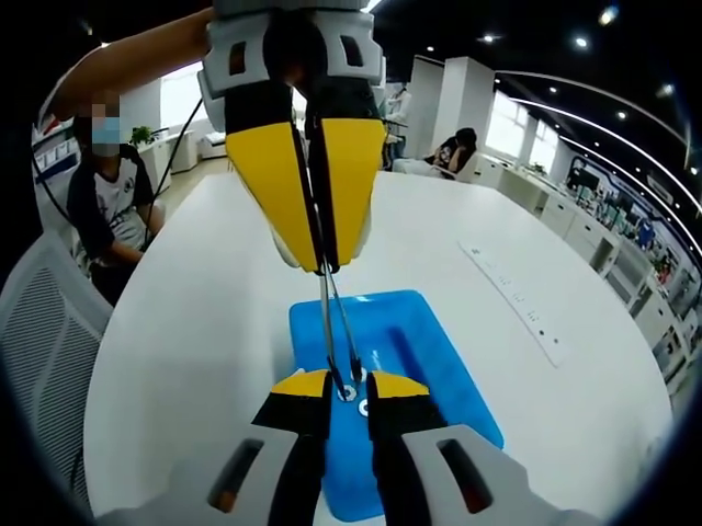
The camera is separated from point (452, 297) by 11.5 inches.
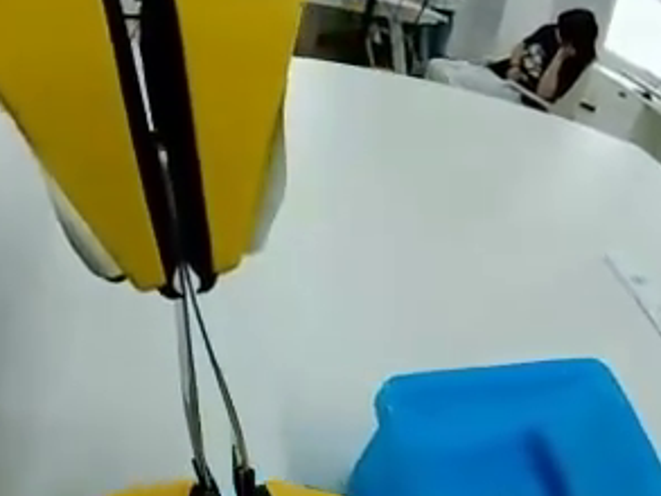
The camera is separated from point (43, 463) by 5.6 inches.
